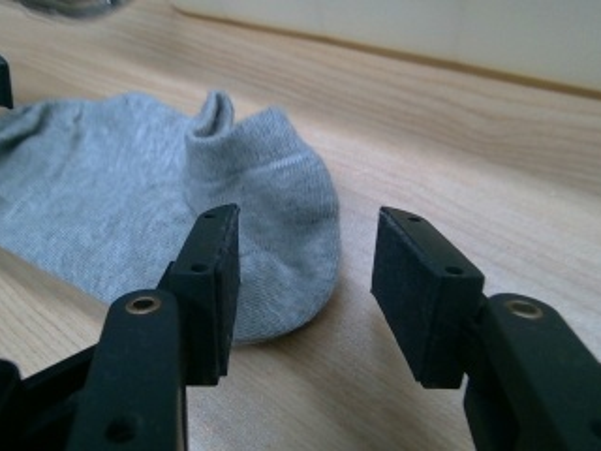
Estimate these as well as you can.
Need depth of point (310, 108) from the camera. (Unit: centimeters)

16.4cm.

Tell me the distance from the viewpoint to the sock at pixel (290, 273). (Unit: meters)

0.100m.

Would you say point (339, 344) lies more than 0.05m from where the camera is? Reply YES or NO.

YES.

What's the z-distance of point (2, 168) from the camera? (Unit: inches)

6.4in.

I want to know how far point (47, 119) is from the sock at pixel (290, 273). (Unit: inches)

5.7in.

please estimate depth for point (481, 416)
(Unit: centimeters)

6.4cm.

